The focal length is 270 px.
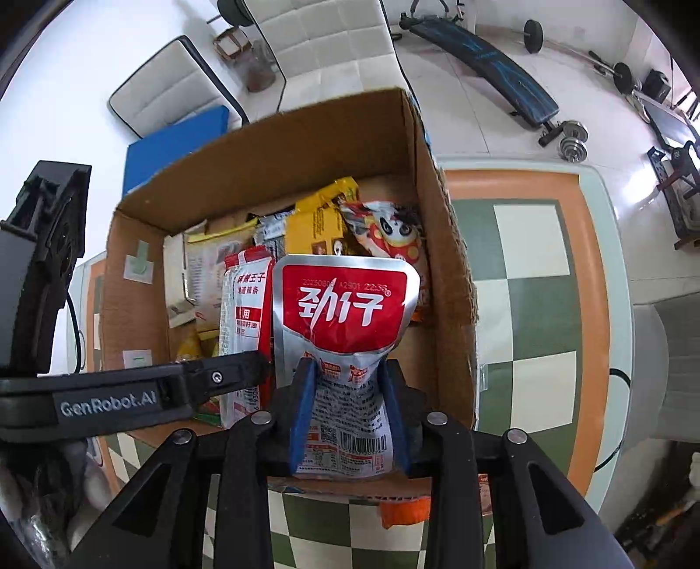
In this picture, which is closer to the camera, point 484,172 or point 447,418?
point 447,418

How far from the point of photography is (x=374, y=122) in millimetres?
175

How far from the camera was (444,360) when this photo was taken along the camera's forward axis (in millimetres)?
178

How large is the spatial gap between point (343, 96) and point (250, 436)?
0.642 ft

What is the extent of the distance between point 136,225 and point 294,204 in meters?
0.208

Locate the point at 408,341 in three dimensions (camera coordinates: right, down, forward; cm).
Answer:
(4.9, 3.8, 22.3)

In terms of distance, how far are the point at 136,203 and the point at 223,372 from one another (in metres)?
0.258

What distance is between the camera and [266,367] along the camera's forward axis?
0.130 m

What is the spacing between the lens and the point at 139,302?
0.832 ft

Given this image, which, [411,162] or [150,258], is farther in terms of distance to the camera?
[150,258]

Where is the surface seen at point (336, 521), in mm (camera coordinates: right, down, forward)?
(-16, 250, 220)

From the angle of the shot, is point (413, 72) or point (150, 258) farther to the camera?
point (413, 72)

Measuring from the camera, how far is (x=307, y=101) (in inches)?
26.46

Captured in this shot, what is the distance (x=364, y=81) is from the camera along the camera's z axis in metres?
0.636

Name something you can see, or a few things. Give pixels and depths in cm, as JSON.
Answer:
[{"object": "silver pouch", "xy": [345, 306], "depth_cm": 11.1}, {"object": "green-and-white checkered table", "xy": [525, 306], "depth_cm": 21.0}, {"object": "panda-print packet", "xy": [393, 232], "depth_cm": 20.7}]

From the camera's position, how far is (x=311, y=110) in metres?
0.159

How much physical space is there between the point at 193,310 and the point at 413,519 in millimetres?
304

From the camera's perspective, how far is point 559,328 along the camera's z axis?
7.79 inches
